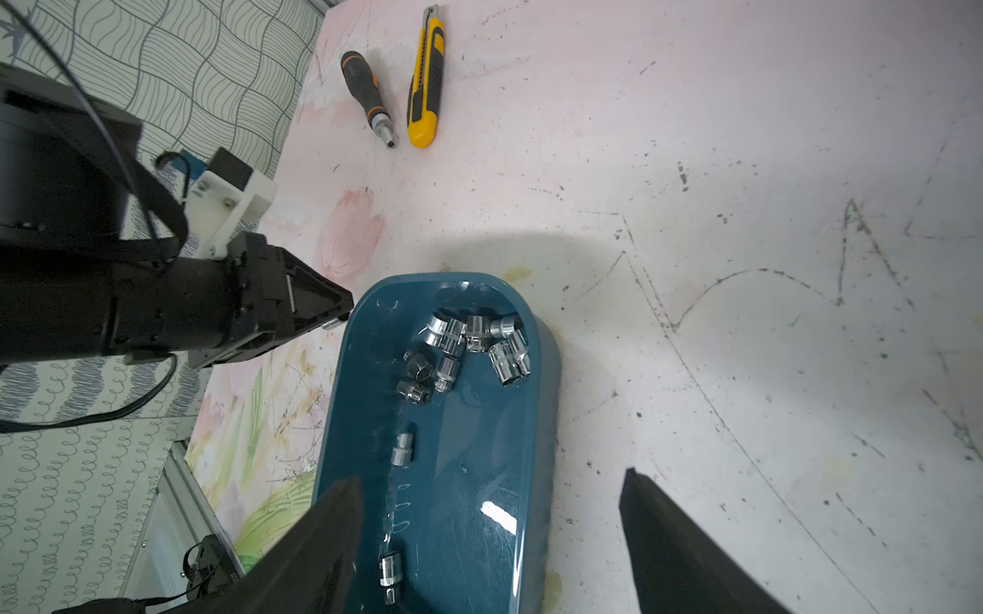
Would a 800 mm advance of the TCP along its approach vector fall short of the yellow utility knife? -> no
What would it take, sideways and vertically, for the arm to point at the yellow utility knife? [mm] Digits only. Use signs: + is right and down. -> (-63, -125)
